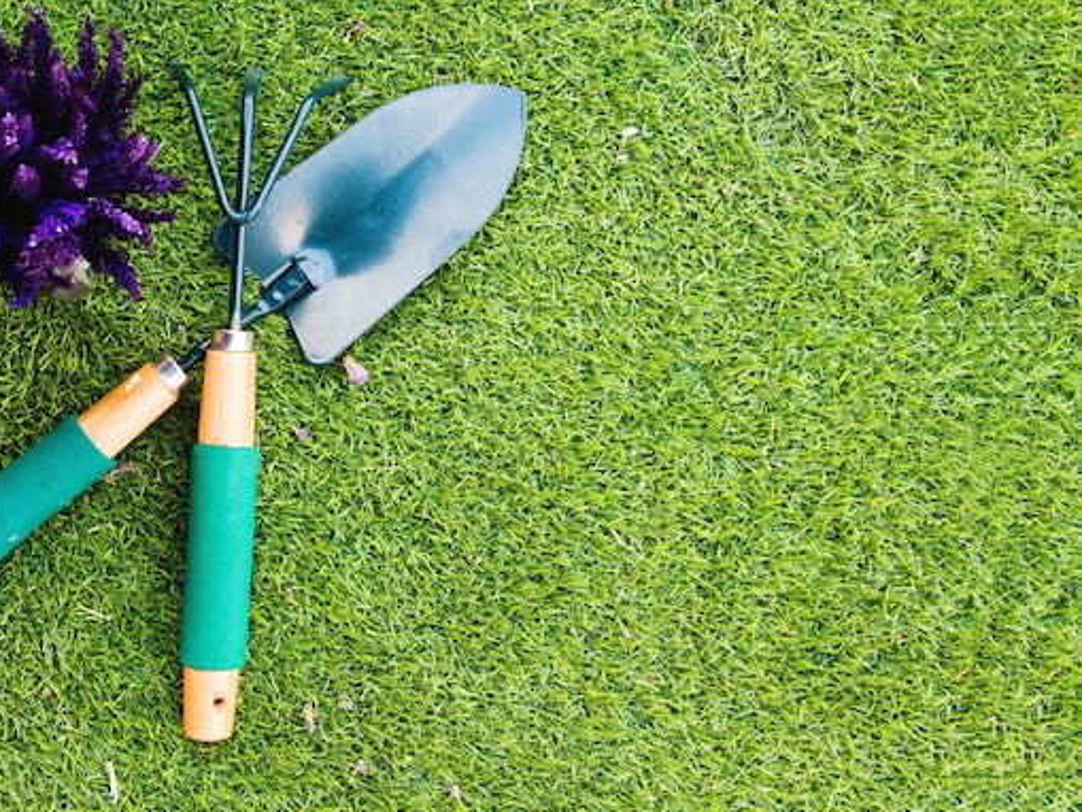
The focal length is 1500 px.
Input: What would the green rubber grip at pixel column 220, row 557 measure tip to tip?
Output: 8.1 cm
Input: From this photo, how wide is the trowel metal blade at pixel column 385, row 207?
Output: 6.3 cm
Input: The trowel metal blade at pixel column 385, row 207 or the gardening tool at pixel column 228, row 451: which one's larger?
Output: the gardening tool
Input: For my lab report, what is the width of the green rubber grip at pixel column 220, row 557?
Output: 2.4 cm
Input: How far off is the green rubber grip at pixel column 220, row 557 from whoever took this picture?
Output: 54.7 cm
